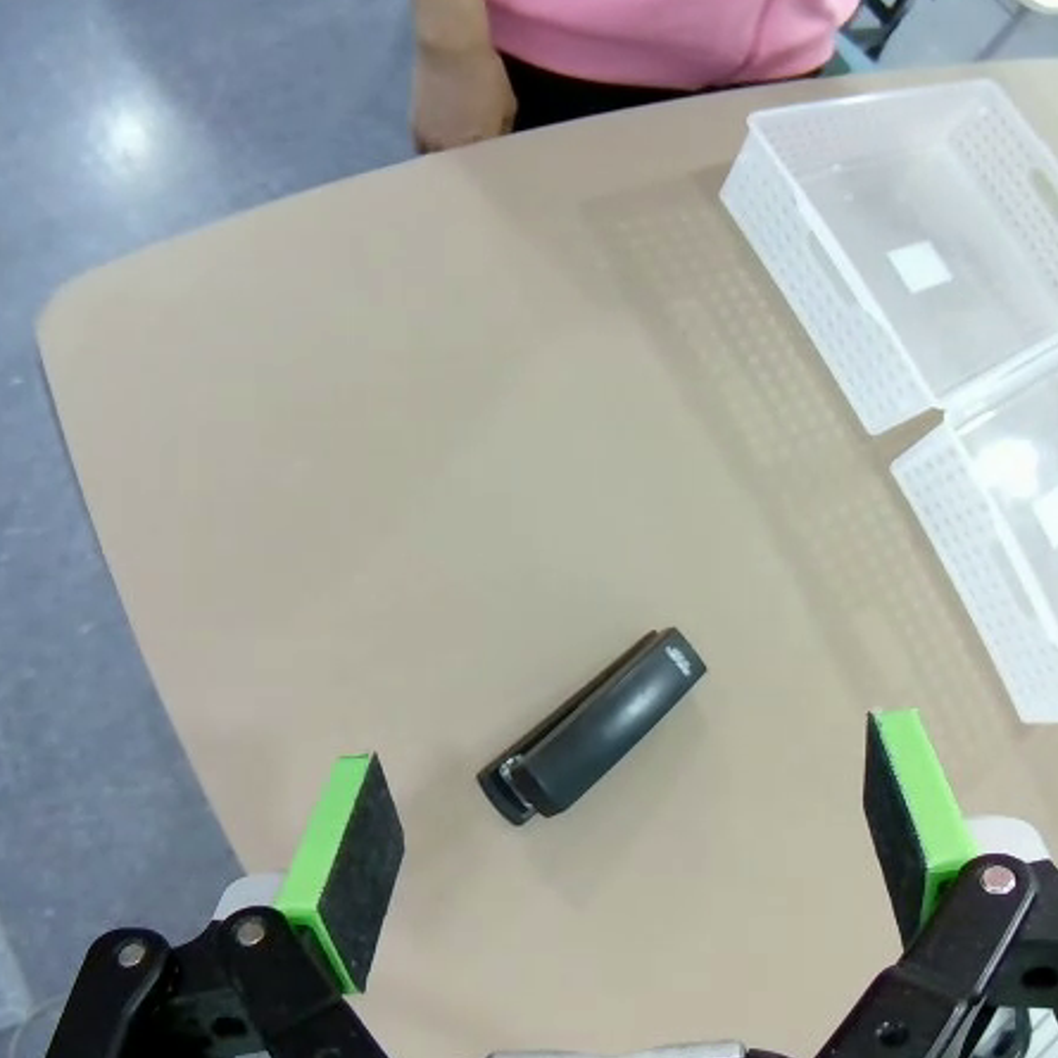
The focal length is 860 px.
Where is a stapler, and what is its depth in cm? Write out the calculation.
Pixel: (593, 721)
Edge pixels: (497, 811), (696, 649)
Apparent size = sqrt((696 - 497)^2 + (811 - 649)^2) = 257 px
Real size: about 12.3 cm
Distance from the camera = focal length * real size / apparent size = 860 * 12.3 / 257 = 41.2 cm
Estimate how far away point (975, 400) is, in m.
0.474
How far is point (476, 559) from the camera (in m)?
0.438
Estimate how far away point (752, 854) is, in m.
0.427
